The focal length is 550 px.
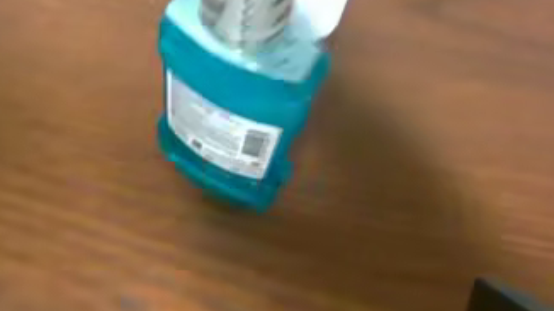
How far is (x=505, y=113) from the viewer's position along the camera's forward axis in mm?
379

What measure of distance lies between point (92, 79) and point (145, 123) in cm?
4.7

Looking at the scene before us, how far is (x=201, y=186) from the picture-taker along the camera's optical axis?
1.051 ft

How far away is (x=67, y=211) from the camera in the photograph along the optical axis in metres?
0.299

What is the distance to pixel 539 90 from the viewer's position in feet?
1.281

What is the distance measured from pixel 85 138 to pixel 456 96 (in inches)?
9.28

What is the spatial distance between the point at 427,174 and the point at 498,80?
0.089 meters

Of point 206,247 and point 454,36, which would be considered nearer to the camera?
point 206,247

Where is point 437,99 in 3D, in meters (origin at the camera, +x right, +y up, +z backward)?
(0.099, 0.036, -0.374)

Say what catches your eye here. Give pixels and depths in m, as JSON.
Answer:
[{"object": "bottle", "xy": [225, 106], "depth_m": 0.219}]

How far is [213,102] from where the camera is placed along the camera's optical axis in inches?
8.67

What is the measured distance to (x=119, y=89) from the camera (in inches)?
13.31

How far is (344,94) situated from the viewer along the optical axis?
0.364m

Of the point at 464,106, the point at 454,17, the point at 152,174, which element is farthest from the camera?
the point at 454,17

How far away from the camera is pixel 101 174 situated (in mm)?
312

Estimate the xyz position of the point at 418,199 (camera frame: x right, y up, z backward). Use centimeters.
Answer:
(7.9, -2.5, -34.1)

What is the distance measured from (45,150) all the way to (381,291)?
0.678 ft

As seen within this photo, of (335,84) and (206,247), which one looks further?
(335,84)
